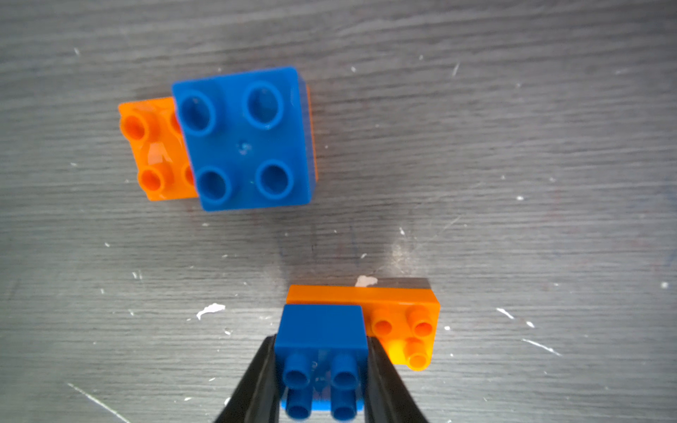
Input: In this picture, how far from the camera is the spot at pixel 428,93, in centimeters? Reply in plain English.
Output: The camera sees the spot at pixel 428,93 at a depth of 8.0 centimeters.
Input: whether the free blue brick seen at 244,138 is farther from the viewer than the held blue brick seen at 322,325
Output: No
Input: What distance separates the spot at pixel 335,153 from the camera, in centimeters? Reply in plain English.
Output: Looking through the camera, the spot at pixel 335,153 is about 8.8 centimeters away.
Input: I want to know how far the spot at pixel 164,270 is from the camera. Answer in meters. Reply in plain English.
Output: The spot at pixel 164,270 has a depth from the camera of 0.109 meters.
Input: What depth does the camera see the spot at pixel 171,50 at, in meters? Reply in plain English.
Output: In camera coordinates, the spot at pixel 171,50 has a depth of 0.081 meters.
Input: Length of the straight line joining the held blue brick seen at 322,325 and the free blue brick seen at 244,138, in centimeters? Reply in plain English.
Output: Between the held blue brick seen at 322,325 and the free blue brick seen at 244,138, the distance is 6.5 centimeters.
